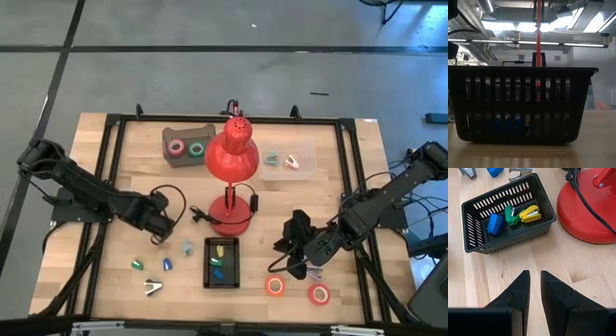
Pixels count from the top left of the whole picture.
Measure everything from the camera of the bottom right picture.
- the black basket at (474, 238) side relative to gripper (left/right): left
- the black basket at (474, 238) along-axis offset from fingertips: 0.168 meters
